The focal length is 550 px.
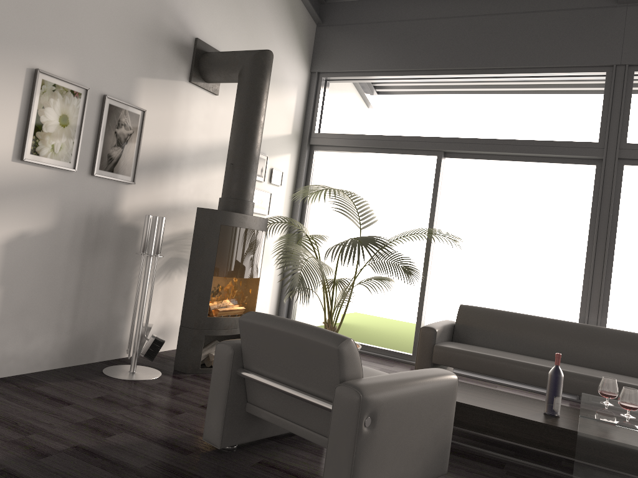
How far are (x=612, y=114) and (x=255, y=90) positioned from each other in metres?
3.24

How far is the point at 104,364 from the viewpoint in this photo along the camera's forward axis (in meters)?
4.04

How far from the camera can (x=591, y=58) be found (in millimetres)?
5137

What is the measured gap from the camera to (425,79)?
6.02 meters

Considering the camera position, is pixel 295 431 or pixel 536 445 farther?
pixel 536 445

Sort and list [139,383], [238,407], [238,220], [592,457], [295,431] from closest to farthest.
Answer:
1. [295,431]
2. [238,407]
3. [592,457]
4. [139,383]
5. [238,220]

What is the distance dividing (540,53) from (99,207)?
4.25 metres

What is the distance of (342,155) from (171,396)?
183 inches

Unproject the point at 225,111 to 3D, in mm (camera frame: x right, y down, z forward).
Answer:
(-872, -992, 5134)

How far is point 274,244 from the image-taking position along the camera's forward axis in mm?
6153

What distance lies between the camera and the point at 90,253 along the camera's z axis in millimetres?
3923

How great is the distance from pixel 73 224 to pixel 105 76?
3.48 feet

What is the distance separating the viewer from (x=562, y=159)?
531 cm

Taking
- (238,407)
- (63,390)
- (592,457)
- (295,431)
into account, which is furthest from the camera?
(63,390)

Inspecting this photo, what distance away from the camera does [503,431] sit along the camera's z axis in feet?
10.5

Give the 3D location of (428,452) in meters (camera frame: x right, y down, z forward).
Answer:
(0.51, 1.10, 2.57)

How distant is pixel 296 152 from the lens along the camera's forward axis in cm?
639

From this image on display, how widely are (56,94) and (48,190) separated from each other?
62 centimetres

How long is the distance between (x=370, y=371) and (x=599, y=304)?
2.88 metres

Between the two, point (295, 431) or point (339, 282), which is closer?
point (295, 431)

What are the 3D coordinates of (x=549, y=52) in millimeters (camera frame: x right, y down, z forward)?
(2219, -1589, 5308)

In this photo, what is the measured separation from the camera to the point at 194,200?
4.87m

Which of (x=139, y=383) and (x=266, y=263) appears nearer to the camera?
(x=139, y=383)
